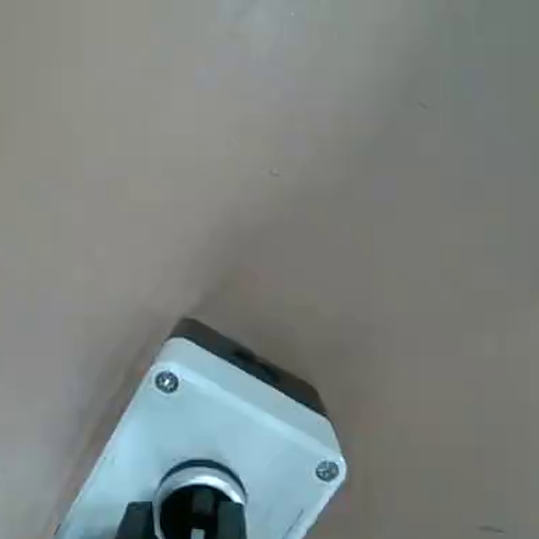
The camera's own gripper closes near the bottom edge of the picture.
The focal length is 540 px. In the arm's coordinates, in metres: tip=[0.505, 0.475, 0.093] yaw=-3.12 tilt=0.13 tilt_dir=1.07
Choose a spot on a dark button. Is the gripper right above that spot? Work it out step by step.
Dark button: at (198, 490)
Going straight down, the gripper lands at: (189, 524)
Gap right in the image: about 0.002 m
Gap up in the image: about 0.009 m
Image right, in the arm's axes = (cos(yaw), sin(yaw)) = (cos(-3.12), sin(-3.12)) = (-1.000, -0.022)
Image up, in the arm's axes = (-sin(yaw), cos(yaw)) = (0.022, -1.000)
Move = gap right * image right + gap up * image up = 0.002 * (-1.000, -0.022) + 0.009 * (0.022, -1.000) = (-0.002, -0.009) m
Target = tip + move = (0.505, 0.475) + (-0.002, -0.009) = (0.503, 0.466) m
Distance to move = sqrt((-0.002)^2 + (-0.009)^2) = 0.009 m
Lined up (within 0.02 m)? 0.009 < 0.02, so yes
